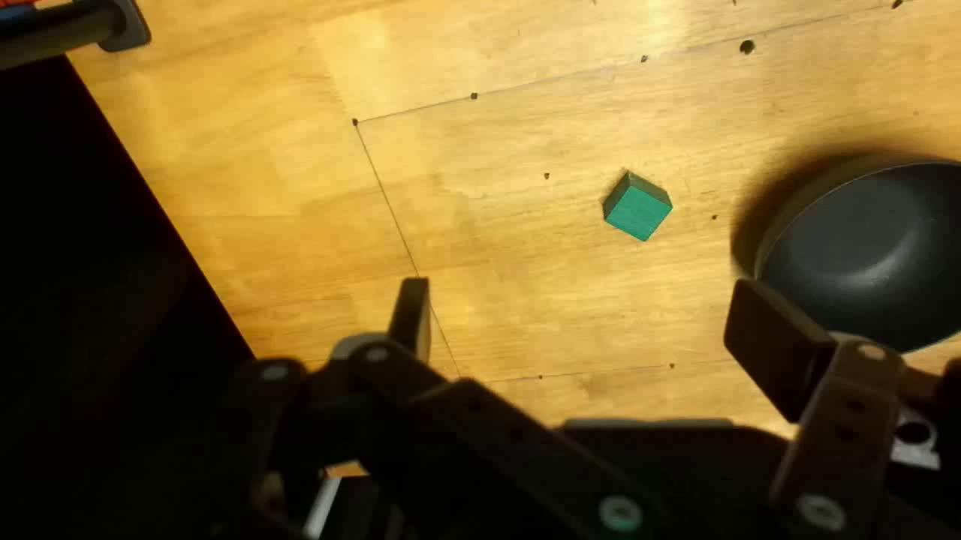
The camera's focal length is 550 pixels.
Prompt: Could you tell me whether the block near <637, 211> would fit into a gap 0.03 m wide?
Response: no

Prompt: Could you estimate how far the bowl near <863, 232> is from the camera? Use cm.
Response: About 48.1 cm from the camera.

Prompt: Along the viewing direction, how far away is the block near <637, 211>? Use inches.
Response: About 18.4 in from the camera.

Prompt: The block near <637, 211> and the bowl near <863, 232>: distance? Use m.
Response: Straight line: 0.202 m.

